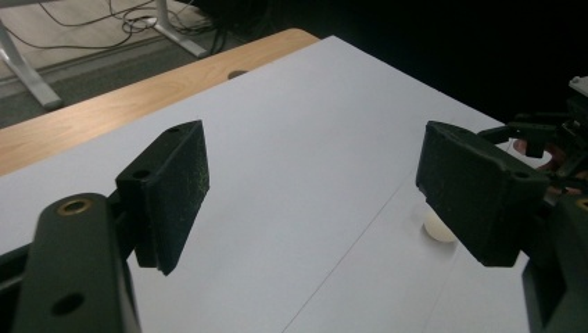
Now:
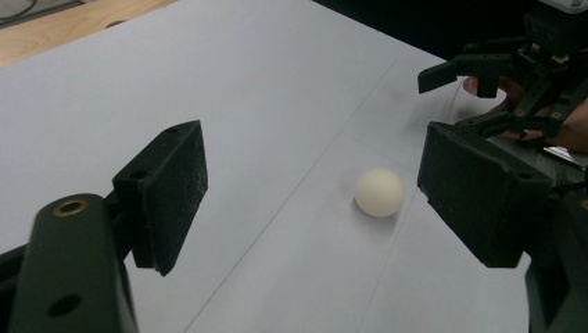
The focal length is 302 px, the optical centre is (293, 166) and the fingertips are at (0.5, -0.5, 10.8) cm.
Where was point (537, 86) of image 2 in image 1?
[577, 154]
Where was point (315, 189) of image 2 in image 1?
[392, 215]
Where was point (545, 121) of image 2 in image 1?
[582, 182]
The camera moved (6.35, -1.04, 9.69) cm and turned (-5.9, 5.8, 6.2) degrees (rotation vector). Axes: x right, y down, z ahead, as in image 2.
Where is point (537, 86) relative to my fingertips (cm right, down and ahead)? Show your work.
Match in image 1: (577, 154)
Lens distortion: small, but the parallax is too slight for a reliable depth
Estimated depth ≈ 25.3 cm
Right of the camera ≈ 20.7 cm
Down from the camera ≈ -6.8 cm
Offset = (right, down, depth) - fingertips = (20.7, -6.8, 25.3) - (0.5, -0.5, 10.8) = (20.2, -6.3, 14.5) cm
If I closed now, would that point be between the fingertips? no
